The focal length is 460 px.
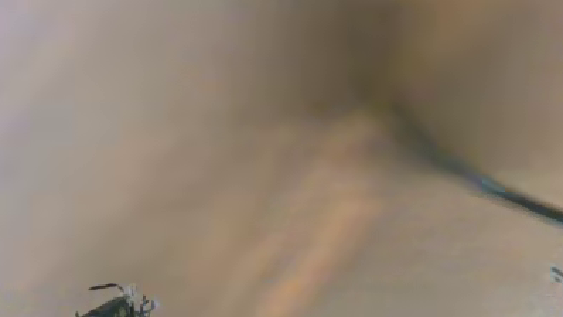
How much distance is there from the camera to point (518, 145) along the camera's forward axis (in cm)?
18.8

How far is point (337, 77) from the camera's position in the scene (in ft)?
0.746

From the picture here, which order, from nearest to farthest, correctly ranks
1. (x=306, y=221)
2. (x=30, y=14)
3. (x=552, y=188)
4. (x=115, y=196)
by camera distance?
(x=552, y=188)
(x=306, y=221)
(x=115, y=196)
(x=30, y=14)

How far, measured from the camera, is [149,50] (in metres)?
0.278

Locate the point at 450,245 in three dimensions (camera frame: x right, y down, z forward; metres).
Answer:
(0.075, 0.039, 0.195)

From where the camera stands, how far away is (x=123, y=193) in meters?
0.271

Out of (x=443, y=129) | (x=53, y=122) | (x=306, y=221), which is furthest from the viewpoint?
(x=53, y=122)

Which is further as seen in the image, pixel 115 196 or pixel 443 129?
pixel 115 196

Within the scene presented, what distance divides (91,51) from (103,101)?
3.4 cm

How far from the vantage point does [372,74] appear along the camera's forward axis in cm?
22.0

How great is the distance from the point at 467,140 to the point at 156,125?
168mm

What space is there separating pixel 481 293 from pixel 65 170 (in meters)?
0.242

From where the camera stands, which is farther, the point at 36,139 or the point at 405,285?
the point at 36,139

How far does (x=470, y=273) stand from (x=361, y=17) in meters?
0.132

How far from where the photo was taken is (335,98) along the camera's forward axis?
22.6cm

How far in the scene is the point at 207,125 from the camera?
255 mm

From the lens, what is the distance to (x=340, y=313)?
0.692 ft

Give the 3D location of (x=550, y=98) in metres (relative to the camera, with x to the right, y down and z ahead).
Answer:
(0.116, -0.026, 0.185)

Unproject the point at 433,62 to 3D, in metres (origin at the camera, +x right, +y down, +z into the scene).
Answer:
(0.071, -0.045, 0.209)

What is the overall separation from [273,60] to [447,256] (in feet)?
0.431

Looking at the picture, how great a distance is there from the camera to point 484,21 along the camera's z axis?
202 millimetres

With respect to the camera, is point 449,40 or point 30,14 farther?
point 30,14

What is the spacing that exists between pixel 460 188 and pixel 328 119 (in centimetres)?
7.1
